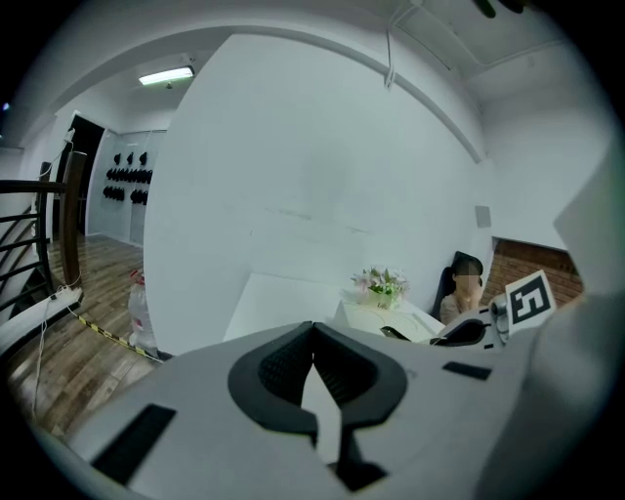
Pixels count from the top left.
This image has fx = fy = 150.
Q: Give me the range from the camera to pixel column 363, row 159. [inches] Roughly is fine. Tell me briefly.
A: The camera sees pixel column 363, row 159 at a depth of 25 in.
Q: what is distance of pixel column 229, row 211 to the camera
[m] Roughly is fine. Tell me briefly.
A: Looking through the camera, pixel column 229, row 211 is about 0.55 m away.
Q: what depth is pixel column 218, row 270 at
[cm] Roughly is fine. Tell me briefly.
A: Pixel column 218, row 270 sits 59 cm from the camera.
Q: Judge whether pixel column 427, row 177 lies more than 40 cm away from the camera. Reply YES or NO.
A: YES.
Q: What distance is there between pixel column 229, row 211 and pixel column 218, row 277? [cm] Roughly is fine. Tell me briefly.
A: Measured point to point, pixel column 229, row 211 and pixel column 218, row 277 are 30 cm apart.
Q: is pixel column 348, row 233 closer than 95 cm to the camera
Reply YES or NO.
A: YES.
